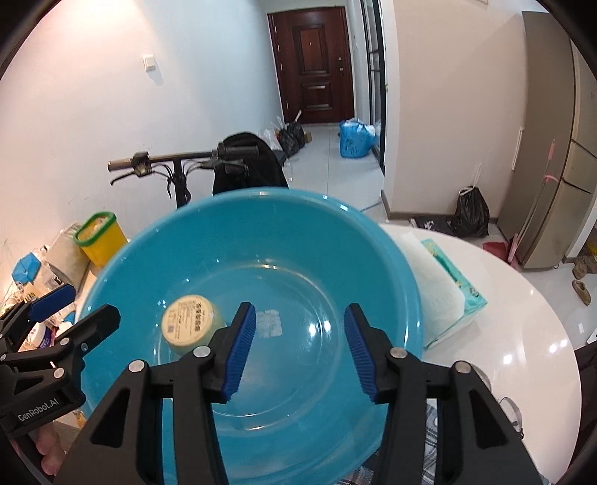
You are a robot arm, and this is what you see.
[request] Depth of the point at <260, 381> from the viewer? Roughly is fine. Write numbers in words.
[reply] Two hundred twelve millimetres.
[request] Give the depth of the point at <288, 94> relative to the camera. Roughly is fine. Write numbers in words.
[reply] Three thousand one hundred fifty-two millimetres.
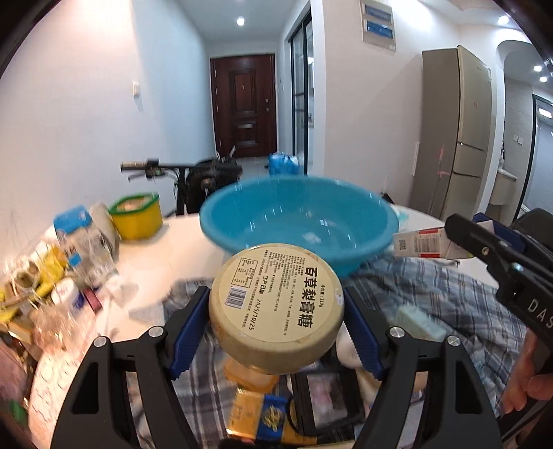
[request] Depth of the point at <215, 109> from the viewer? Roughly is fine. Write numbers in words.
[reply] Three thousand three hundred eighty-nine millimetres.
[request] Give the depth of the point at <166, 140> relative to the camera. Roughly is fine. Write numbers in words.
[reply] One thousand four hundred eighty-six millimetres.
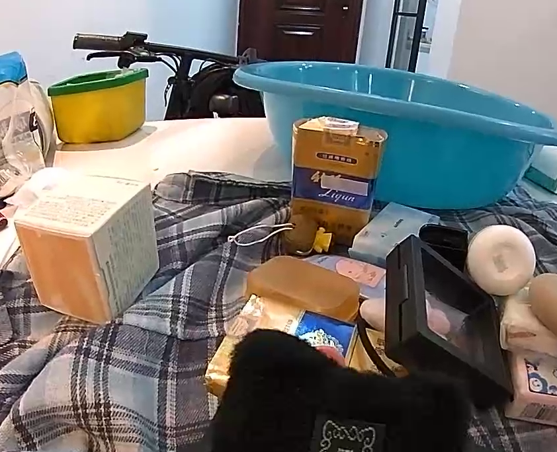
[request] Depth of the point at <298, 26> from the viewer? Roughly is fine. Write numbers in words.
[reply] Three thousand seven hundred ninety-nine millimetres.
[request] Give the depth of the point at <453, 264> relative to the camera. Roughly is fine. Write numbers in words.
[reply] Two hundred fourteen millimetres.
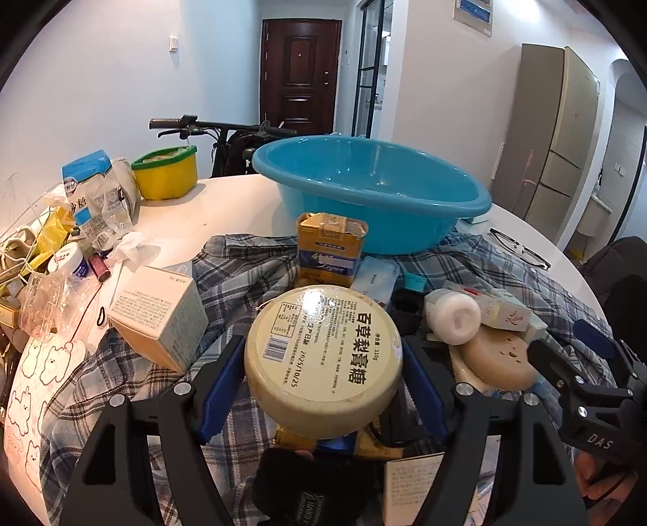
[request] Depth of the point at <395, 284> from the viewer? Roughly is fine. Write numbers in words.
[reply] Two hundred fifty-three millimetres.
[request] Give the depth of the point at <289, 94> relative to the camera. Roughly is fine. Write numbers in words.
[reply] Three thousand one hundred thirty-eight millimetres.
